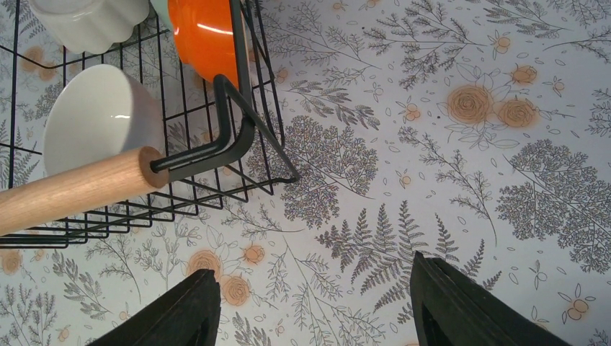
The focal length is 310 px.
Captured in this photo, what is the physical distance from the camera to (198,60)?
26.1 cm

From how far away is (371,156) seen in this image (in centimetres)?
30.0

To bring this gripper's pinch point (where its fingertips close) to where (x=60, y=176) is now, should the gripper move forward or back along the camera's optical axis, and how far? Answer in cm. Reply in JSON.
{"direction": "forward", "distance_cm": 2.8}

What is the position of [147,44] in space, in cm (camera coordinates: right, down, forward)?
(-20.5, -16.9, 39.4)

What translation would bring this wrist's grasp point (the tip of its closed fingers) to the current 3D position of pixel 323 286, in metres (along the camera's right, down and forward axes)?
(0.013, 0.068, 0.189)

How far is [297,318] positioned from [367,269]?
0.260 ft

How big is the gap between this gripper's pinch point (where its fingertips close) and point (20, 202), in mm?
124

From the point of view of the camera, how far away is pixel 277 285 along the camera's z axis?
294 millimetres

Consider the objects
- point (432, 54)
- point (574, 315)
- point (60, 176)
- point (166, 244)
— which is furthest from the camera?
point (166, 244)

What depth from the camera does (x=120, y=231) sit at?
0.335m

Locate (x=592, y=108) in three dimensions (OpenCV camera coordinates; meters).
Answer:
(0.248, -0.058, 0.266)

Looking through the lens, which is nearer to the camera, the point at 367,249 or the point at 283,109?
the point at 367,249

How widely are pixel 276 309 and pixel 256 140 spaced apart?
170 millimetres

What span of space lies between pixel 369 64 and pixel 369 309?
9.40 inches

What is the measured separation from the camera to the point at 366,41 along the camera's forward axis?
1.072ft

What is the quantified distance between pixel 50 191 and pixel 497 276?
0.995ft

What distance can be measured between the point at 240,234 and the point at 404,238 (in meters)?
0.159

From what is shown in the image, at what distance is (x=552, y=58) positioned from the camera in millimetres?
282

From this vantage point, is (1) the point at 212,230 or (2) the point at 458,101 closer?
(2) the point at 458,101

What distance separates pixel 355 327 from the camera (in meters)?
0.271

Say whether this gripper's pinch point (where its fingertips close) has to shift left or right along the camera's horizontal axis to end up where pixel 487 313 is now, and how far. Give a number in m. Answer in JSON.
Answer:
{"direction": "right", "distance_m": 0.034}

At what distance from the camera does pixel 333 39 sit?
336 mm

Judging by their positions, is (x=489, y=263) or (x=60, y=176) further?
(x=489, y=263)

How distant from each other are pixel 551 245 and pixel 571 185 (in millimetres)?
54

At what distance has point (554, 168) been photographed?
0.263 meters

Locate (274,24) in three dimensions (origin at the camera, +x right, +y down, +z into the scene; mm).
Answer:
(-38, -176, 357)

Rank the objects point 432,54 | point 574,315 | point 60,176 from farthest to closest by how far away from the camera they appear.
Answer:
point 432,54, point 574,315, point 60,176
